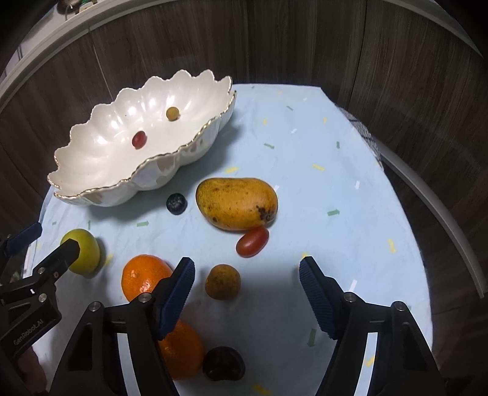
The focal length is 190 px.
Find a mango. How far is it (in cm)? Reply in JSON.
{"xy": [232, 204], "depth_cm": 14.3}
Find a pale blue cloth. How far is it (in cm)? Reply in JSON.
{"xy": [366, 244], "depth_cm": 14.6}
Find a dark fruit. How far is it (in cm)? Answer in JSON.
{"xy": [222, 362], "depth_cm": 8.9}
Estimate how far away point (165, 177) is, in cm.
15.7
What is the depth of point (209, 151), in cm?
22.4
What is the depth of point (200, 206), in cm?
15.6
